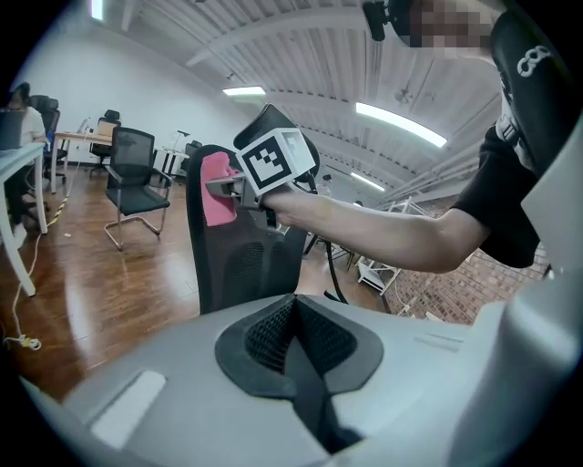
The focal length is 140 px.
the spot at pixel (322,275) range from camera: 2.144 m
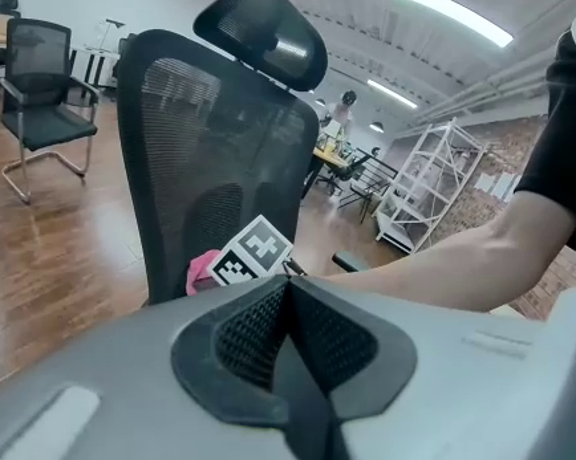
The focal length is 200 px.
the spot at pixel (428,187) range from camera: 2.324 m
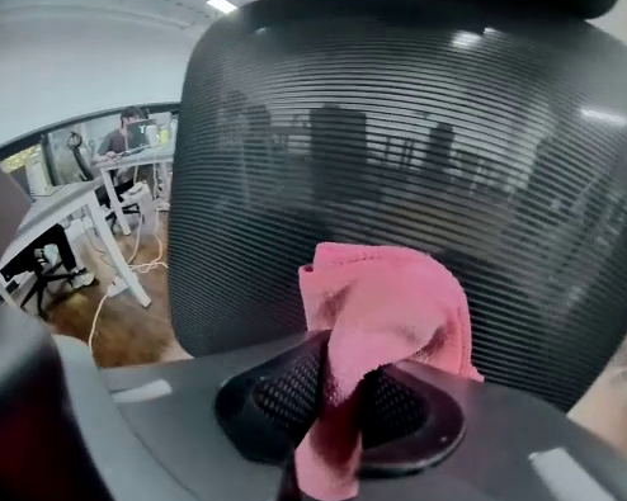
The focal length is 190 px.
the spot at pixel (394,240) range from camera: 0.096 m
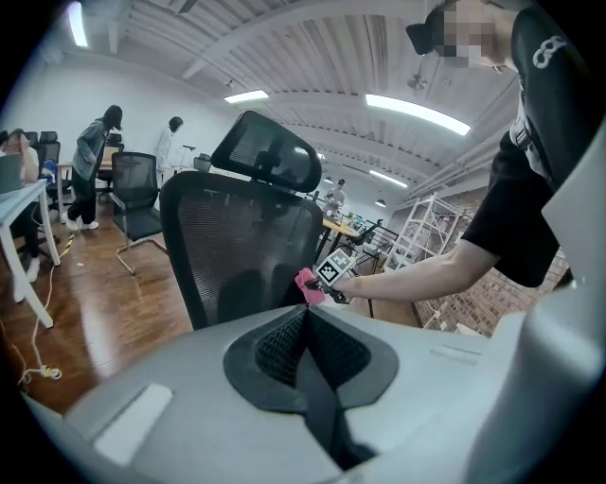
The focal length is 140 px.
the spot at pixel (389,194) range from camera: 4.148 m
